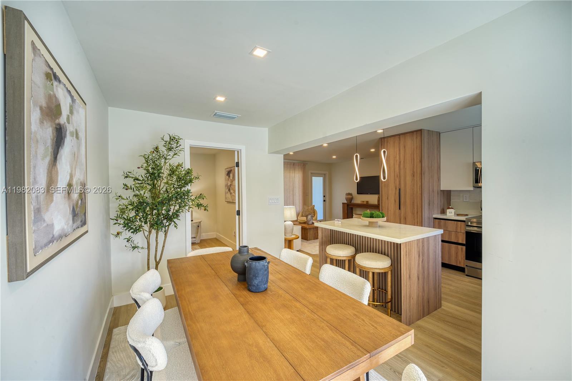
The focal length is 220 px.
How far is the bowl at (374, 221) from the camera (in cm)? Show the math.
Edge pixels: (361, 219), (386, 219)
Real size: about 32.9 cm
Size in pixels = 386 - 361 = 25 px
Depth = focal length * real size / size in pixels = 220 * 32.9 / 25 = 289.5 cm
